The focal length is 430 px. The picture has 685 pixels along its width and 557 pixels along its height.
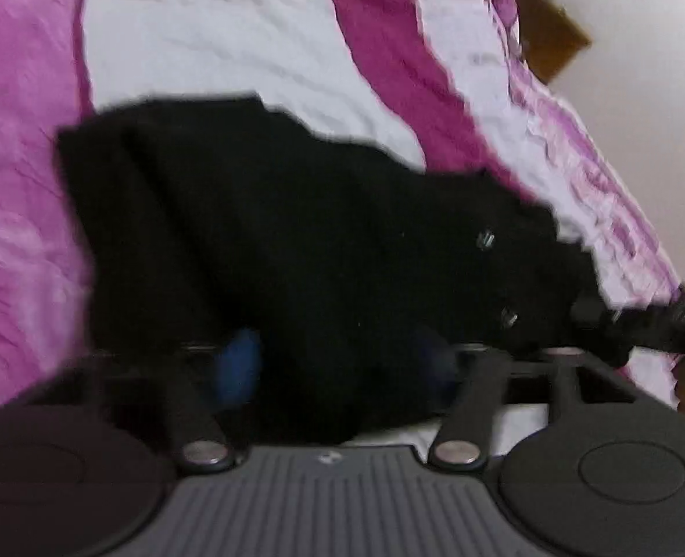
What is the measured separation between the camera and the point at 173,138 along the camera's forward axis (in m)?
0.183

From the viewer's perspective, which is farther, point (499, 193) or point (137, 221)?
point (499, 193)

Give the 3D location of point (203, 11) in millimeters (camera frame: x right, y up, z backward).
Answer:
(-126, 237, -322)

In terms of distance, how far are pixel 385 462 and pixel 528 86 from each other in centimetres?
111.7

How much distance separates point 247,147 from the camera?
0.231 m

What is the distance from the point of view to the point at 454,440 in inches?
2.58

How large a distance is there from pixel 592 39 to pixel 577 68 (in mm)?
201

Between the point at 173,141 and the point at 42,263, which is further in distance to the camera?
the point at 173,141

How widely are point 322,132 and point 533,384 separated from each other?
27.1 cm

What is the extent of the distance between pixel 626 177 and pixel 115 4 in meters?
2.180

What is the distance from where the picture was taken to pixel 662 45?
148.5 cm

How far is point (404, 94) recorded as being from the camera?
45.9 cm

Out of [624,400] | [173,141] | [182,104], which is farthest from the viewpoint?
[182,104]

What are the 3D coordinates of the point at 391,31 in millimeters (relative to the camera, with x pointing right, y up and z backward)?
(69, 336, -522)

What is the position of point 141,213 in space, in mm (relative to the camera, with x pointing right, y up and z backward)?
(-84, 26, -166)

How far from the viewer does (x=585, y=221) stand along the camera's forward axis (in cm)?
57.6

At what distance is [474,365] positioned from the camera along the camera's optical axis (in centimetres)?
9.2

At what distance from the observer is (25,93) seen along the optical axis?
0.572ft

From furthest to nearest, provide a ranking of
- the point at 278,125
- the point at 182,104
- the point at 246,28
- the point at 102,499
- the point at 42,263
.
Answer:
the point at 246,28 > the point at 278,125 > the point at 182,104 > the point at 42,263 > the point at 102,499

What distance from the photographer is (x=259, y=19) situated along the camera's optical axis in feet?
1.195

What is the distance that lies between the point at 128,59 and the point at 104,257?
0.557 ft

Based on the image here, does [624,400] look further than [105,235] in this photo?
No

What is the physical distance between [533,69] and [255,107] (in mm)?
2471
